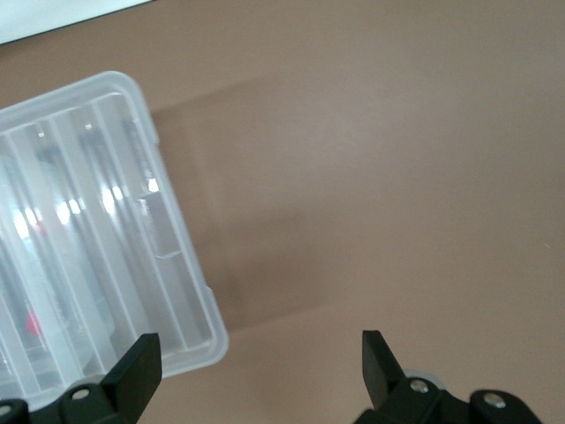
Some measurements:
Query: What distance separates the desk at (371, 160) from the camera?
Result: Roughly 23.1 inches.
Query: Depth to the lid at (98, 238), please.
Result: Estimated at 21.1 inches.
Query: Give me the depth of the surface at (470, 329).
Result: Close to 24.3 inches.
